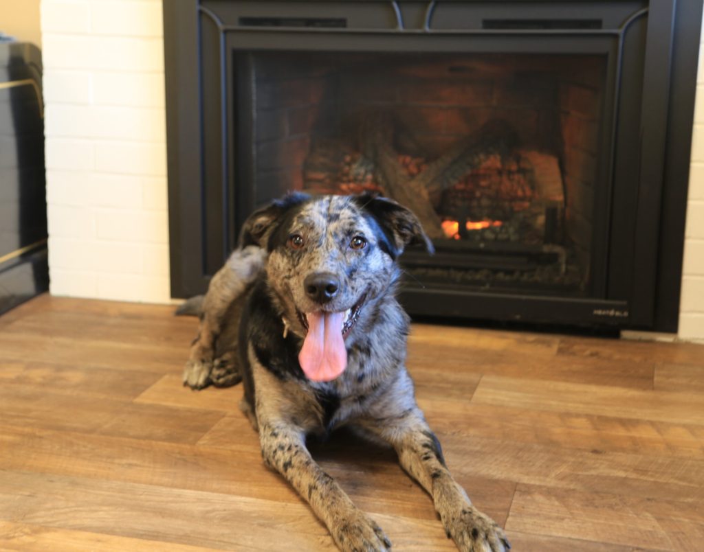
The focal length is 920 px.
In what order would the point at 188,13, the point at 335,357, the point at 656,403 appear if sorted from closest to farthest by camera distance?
the point at 335,357
the point at 656,403
the point at 188,13

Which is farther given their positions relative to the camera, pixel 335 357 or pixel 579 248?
pixel 579 248

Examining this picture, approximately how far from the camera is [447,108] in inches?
137

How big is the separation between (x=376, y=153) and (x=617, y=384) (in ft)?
4.27

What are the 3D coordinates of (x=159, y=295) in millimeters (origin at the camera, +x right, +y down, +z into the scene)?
(-789, 80, 3777)

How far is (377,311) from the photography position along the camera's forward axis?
8.07 feet

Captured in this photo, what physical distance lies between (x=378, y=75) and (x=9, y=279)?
5.50 ft

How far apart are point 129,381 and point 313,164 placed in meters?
1.21

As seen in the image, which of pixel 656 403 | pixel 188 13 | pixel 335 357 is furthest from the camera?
pixel 188 13

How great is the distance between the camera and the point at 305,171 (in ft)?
12.1

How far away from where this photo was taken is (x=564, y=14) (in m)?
3.13

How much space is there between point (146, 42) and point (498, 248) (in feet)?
5.12

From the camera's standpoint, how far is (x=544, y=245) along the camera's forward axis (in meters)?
3.51

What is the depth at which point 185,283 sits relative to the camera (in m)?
3.66

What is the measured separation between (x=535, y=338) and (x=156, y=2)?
6.24 ft

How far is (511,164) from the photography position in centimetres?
352

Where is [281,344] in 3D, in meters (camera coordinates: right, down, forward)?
(-0.19, 0.18, 2.43)

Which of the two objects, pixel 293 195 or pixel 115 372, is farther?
pixel 115 372

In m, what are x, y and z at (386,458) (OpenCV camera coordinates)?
(0.09, 0.48, 2.42)

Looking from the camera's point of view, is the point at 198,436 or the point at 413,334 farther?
the point at 413,334

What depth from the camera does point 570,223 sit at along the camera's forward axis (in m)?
3.46

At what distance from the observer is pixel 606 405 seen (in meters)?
2.79

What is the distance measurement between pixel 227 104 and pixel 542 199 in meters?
1.25
